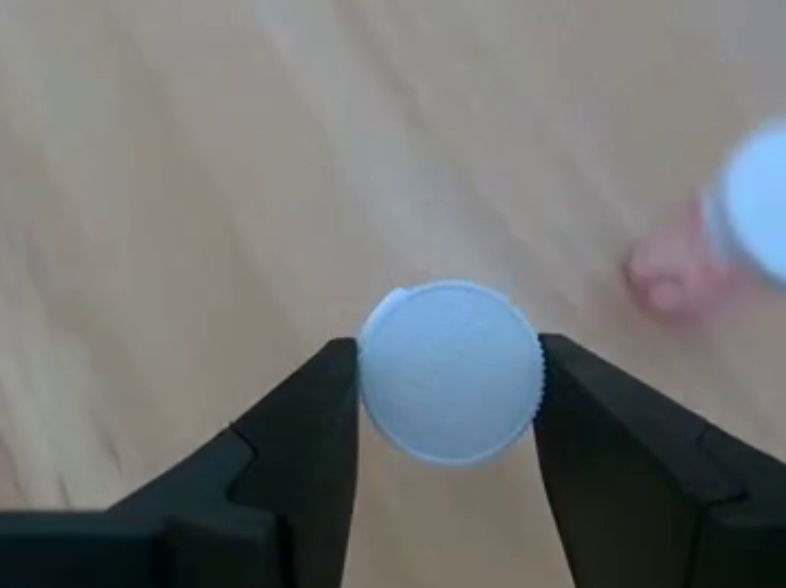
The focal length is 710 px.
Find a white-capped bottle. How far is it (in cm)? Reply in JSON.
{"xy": [451, 371], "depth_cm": 10.0}
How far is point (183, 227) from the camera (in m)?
0.173
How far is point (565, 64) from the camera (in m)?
0.176
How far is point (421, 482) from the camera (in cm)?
15.8
